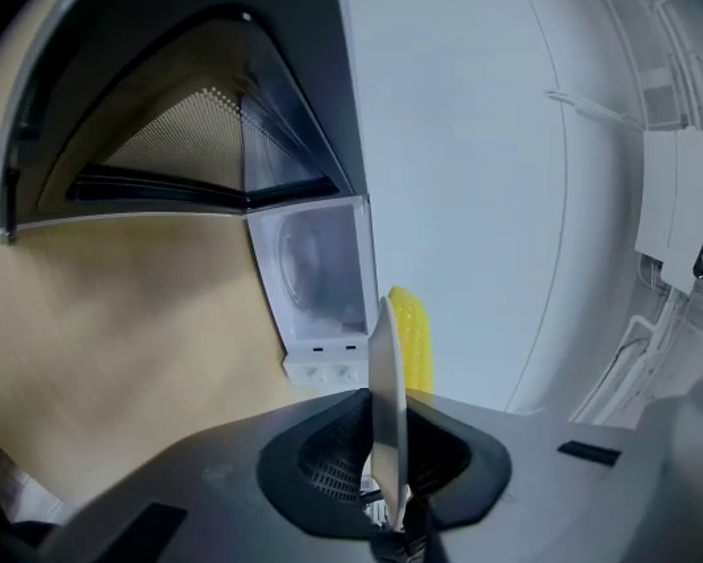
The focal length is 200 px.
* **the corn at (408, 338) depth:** 0.116 m
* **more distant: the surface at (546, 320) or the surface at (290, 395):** the surface at (546, 320)
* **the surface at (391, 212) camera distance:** 0.823 m
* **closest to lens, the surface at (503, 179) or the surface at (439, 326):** the surface at (503, 179)
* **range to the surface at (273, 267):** 0.387 m
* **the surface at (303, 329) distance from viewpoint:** 0.431 m
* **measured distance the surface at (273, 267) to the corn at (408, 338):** 0.338 m
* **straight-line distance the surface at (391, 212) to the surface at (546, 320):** 1.253 m
